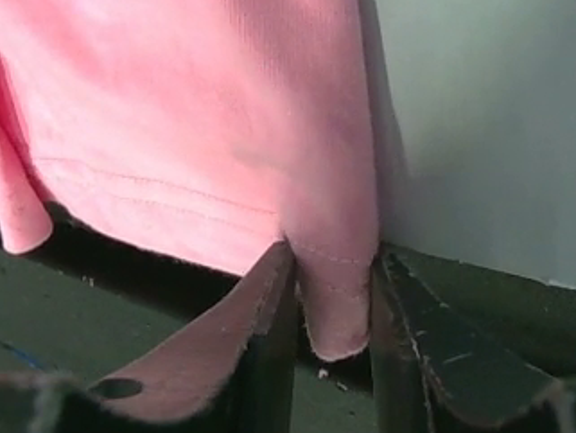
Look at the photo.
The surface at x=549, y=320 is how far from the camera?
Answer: approximately 12.4 centimeters
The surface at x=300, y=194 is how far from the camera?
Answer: approximately 13.2 centimeters
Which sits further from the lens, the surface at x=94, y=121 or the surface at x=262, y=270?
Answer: the surface at x=94, y=121
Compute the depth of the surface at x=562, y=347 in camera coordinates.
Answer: approximately 12.4 centimeters
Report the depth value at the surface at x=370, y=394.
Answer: approximately 16.6 centimeters
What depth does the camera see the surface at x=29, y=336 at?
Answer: approximately 30.7 centimeters
